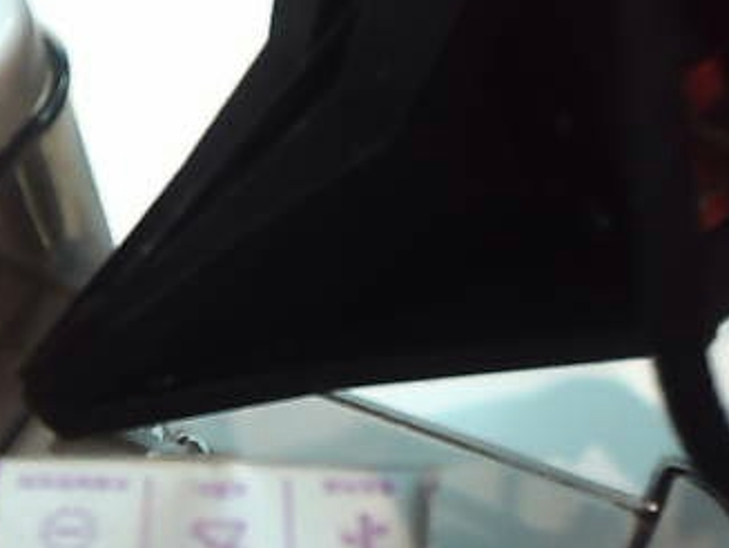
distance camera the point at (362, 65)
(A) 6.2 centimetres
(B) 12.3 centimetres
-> (B)
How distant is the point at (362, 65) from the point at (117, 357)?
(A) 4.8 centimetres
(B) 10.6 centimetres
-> (A)
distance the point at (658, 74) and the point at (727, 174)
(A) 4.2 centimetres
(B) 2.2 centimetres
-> (B)
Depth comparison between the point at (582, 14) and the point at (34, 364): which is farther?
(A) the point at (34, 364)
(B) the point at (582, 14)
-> (A)
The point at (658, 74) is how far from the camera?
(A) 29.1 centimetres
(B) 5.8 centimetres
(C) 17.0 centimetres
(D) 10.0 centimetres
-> (D)
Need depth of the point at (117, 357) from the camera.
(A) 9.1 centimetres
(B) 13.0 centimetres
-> (B)
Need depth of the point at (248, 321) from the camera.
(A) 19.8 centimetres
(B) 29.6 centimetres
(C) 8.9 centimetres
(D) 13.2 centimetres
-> (D)
